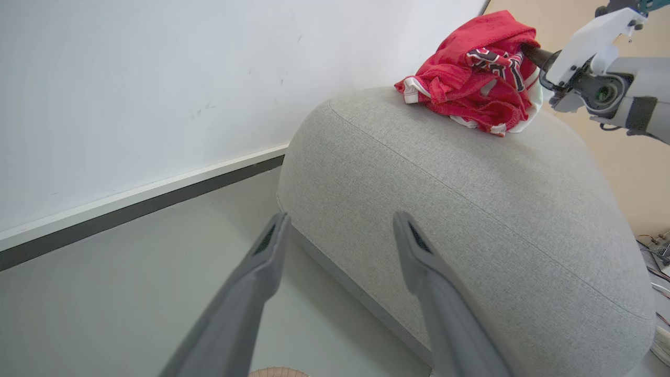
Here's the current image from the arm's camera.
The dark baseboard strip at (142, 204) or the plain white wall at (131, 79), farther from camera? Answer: The dark baseboard strip
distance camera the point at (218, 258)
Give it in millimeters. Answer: 502 millimeters
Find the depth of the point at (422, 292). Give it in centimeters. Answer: 8 centimeters
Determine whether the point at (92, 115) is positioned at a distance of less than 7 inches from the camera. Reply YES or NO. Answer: NO
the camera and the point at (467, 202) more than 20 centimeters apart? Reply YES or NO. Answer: YES
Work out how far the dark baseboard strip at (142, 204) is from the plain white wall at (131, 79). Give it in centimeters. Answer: 24 centimeters
